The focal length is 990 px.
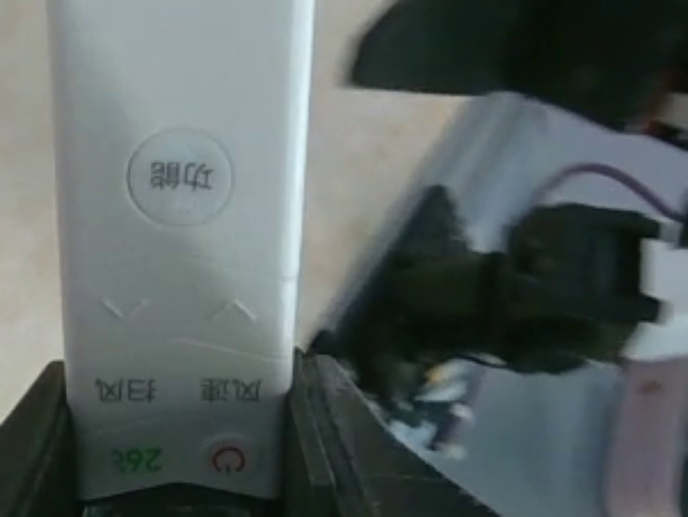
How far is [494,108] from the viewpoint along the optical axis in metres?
0.796

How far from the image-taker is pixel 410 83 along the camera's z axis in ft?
0.874

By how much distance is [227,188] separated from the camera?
0.117m

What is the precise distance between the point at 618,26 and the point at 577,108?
0.082 ft

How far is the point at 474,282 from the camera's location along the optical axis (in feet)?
1.935

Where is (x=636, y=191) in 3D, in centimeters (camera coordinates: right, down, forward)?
(24.3, -5.8, 88.4)

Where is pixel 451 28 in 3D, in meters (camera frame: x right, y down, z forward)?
(0.027, -0.061, 0.269)

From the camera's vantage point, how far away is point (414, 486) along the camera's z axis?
3.87 inches

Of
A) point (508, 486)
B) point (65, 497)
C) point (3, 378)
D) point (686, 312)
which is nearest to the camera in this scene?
point (65, 497)

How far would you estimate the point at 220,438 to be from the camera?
5.09 inches

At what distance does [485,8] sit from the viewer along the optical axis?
0.276 meters

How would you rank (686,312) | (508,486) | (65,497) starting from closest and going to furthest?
(65,497), (686,312), (508,486)

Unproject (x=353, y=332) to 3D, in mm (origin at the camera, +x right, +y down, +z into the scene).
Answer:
(3, 43, 579)

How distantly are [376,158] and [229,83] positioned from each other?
1.732 ft

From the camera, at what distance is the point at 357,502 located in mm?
94

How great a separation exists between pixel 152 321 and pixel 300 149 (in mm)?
28

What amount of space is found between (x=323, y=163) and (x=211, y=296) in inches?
18.30

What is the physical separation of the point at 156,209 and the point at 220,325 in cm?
1.8

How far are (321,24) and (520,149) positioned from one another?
293 mm

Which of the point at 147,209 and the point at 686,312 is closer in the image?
the point at 147,209

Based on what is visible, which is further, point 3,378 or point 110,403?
point 3,378

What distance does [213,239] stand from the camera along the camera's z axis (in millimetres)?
119
